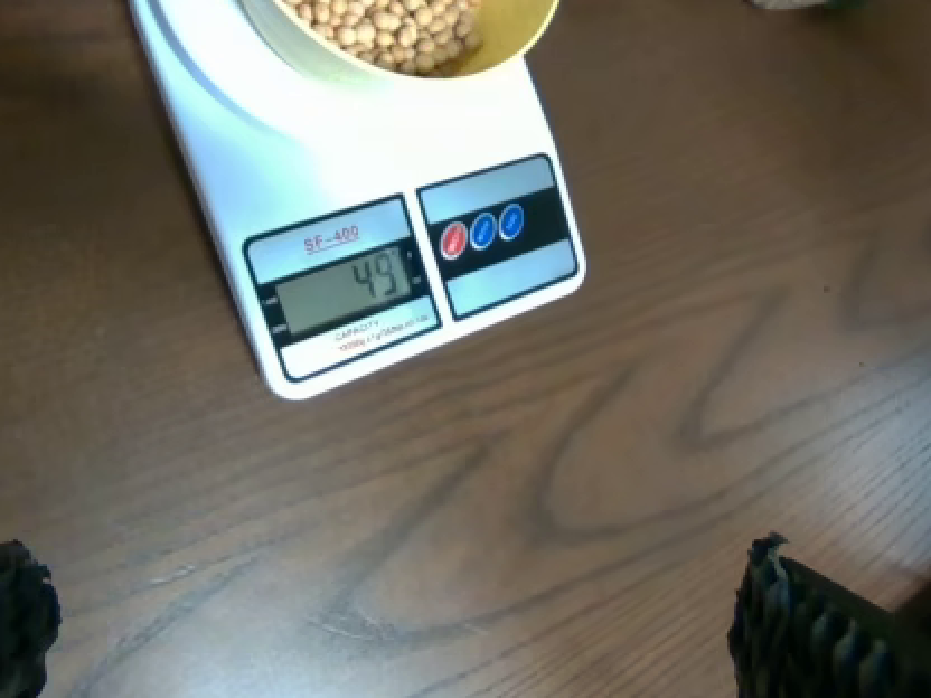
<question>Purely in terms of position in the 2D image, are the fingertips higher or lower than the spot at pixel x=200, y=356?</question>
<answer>lower</answer>
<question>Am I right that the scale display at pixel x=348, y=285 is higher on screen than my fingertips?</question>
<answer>yes</answer>
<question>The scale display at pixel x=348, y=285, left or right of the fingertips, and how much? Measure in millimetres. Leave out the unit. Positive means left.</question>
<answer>+20</answer>
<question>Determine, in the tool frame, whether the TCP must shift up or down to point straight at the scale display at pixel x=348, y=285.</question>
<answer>down</answer>
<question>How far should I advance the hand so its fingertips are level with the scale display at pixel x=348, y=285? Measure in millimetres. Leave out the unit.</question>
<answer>190</answer>
